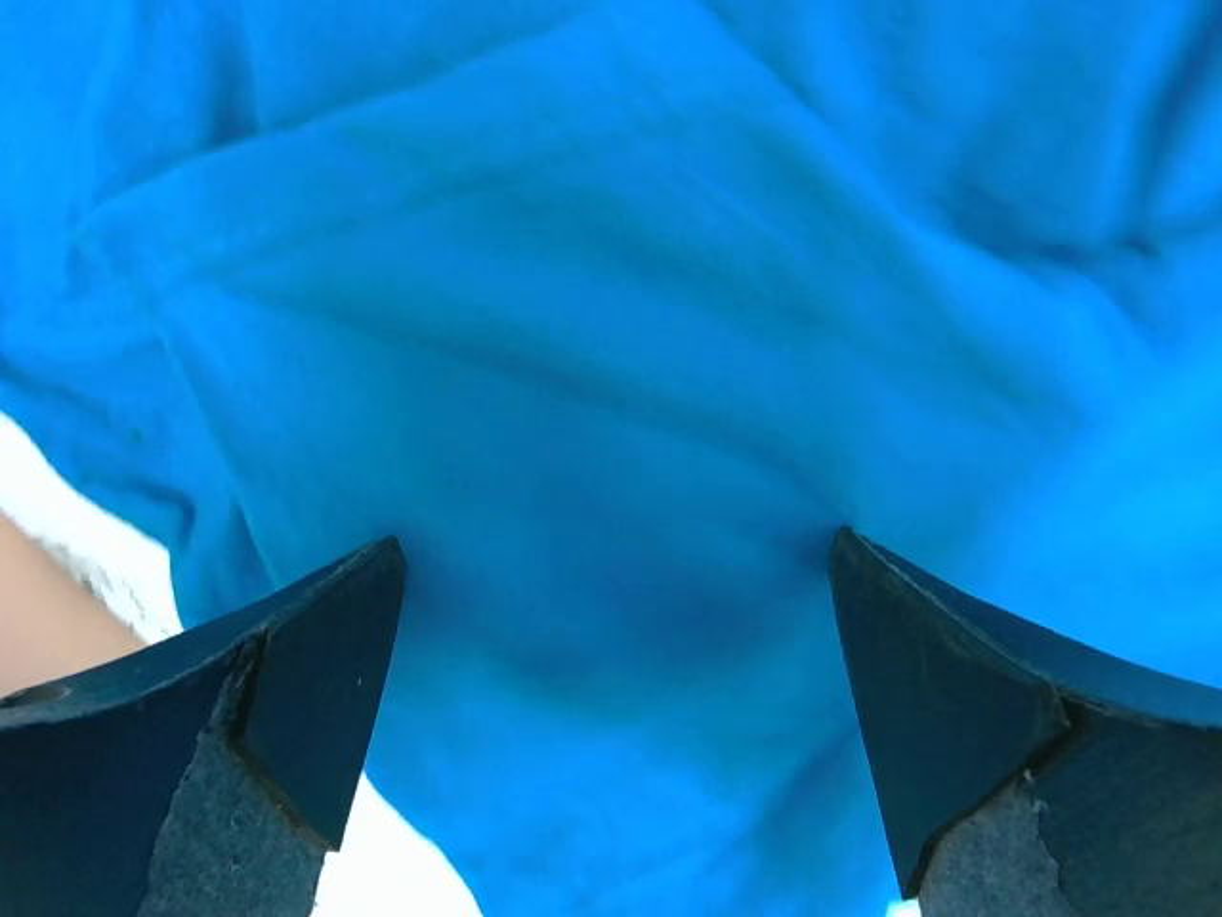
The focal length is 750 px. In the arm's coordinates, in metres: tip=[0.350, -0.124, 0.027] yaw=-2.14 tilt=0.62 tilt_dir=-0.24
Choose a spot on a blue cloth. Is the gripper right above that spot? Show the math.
Blue cloth: pixel (600, 300)
Going straight down, the gripper lands at: (616, 549)
Error right in the picture ~ -0.002 m
Error up in the picture ~ 0.050 m
Picture right, in the arm's axes = (cos(yaw), sin(yaw)) = (cos(-2.14), sin(-2.14)) = (-0.539, -0.842)
Picture up, in the arm's axes = (-sin(yaw), cos(yaw)) = (0.842, -0.539)
Move = error right * picture right + error up * picture up = -0.002 * (-0.539, -0.842) + 0.050 * (0.842, -0.539) = (0.043, -0.025) m
New position = tip + move = (0.350, -0.124) + (0.043, -0.025) = (0.393, -0.149) m
Distance to move = sqrt(0.043**2 + (-0.025)**2) = 0.050 m
Lined up (within 0.02 m)? 0.050 >= 0.02, so no
